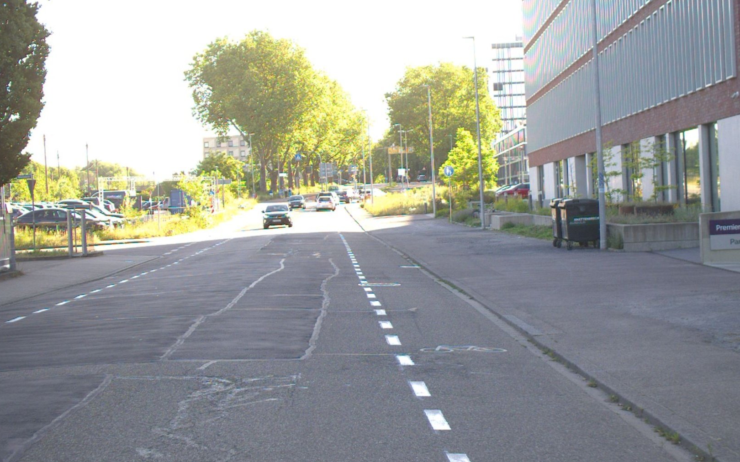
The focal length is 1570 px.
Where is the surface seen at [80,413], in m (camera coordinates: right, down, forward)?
(-2.09, 1.31, 11.29)

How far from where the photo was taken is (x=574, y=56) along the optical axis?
7894 centimetres

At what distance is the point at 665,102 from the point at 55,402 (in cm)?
4201

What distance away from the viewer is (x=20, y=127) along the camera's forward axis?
172 feet

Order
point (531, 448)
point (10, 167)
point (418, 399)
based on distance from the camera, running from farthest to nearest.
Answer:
point (10, 167), point (418, 399), point (531, 448)

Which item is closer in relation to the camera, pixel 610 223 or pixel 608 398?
pixel 608 398

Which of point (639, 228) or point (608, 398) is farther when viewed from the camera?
point (639, 228)

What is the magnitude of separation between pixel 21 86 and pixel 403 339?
38496mm

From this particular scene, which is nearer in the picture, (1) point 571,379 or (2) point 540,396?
(2) point 540,396

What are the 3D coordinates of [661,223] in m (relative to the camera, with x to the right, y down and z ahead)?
(7.13, -0.18, 38.47)

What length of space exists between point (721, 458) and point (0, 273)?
30.1m

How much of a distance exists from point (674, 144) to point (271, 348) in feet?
123

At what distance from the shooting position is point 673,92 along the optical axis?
50060 mm

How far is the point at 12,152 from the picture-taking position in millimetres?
52847

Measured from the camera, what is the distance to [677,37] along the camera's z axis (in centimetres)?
4876

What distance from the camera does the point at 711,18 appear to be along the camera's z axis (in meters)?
43.3

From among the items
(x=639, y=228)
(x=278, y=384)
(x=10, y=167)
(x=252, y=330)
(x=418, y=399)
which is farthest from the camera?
(x=10, y=167)

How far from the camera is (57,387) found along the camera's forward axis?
13011mm

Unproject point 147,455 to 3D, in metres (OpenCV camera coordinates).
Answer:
(-1.34, 1.34, 9.40)

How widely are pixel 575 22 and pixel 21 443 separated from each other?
70.4 m

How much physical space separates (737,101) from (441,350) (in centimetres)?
2643

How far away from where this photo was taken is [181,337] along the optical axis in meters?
17.2

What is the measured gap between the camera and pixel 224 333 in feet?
58.0
